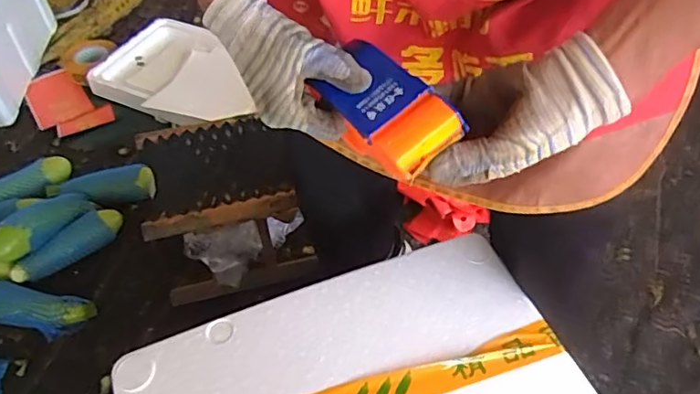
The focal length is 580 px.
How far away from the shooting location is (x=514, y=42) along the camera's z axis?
0.513 metres

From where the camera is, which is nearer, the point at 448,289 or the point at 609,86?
the point at 609,86

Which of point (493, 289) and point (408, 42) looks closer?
point (408, 42)

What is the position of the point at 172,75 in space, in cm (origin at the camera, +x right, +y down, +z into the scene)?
(-42.6, -29.1, 138.9)

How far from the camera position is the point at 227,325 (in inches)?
25.38

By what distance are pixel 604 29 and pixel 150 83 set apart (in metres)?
1.229

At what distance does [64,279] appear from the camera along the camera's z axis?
1.061m

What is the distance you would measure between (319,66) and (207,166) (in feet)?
2.006

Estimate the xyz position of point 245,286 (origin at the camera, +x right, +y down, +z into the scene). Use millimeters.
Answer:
(-187, 160, 1033)

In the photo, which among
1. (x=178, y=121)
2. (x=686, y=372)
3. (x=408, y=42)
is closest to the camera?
(x=408, y=42)

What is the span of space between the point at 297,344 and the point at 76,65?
3.719ft

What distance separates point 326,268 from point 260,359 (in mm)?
432

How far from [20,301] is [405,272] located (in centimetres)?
70.6

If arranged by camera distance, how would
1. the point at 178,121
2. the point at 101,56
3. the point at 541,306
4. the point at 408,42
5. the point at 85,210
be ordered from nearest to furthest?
1. the point at 408,42
2. the point at 541,306
3. the point at 85,210
4. the point at 178,121
5. the point at 101,56

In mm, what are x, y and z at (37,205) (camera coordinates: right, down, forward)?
(-596, 16, 1096)

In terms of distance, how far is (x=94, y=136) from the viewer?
1311mm

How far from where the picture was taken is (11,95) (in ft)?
4.416

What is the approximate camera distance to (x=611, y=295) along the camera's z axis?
1.032m

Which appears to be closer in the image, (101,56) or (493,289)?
(493,289)

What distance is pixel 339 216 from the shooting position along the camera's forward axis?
0.765m

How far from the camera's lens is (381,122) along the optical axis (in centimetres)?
42.2

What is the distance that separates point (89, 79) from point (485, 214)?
97.1cm

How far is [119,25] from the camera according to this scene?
1544mm
